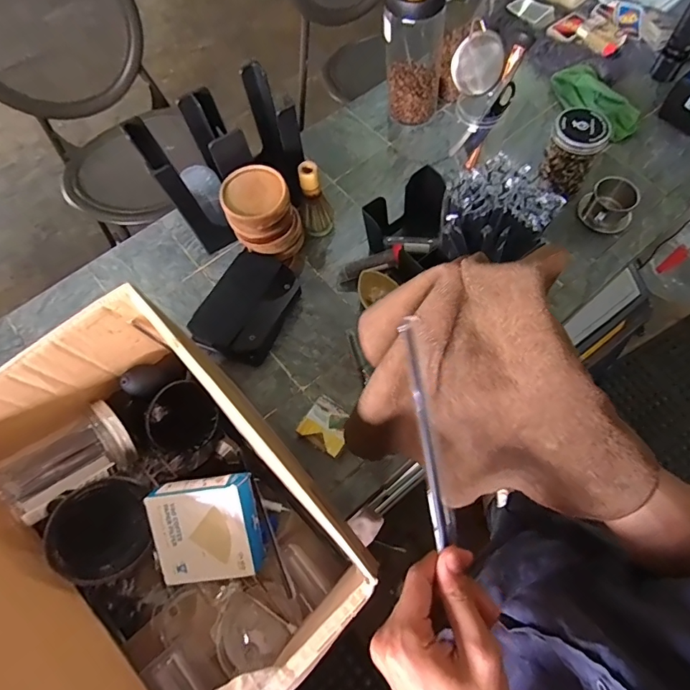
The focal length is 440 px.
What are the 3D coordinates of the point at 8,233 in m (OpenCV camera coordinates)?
(-1.642, -0.549, 2.310)

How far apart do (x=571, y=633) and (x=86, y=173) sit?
1.362 meters

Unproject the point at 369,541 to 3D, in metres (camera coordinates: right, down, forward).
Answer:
(0.048, 0.352, 0.785)

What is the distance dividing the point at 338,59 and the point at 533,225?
3.239ft

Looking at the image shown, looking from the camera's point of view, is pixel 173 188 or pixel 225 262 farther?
pixel 225 262

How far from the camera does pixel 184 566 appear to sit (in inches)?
20.84

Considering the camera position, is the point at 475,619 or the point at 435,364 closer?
the point at 475,619

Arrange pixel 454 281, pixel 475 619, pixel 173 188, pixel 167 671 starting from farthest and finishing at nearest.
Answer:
pixel 173 188, pixel 167 671, pixel 454 281, pixel 475 619

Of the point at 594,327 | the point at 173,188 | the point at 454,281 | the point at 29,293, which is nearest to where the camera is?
the point at 454,281

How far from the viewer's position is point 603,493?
339 mm

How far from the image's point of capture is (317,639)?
1.180 feet

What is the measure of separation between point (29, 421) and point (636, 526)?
64.9cm

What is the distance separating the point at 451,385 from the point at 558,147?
560 mm

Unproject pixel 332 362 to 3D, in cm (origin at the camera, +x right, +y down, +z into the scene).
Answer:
(-1.7, 2.8, 70.6)

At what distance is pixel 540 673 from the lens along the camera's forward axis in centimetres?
35.4

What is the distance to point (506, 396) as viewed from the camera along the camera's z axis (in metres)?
0.337

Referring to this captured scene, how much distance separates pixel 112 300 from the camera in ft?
1.632

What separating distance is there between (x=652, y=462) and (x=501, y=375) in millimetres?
144

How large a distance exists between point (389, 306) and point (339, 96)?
111.4cm

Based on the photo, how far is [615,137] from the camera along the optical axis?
0.848 metres

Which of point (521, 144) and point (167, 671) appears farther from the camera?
point (521, 144)

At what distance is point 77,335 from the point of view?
500 mm

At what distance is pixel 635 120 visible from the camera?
2.733ft
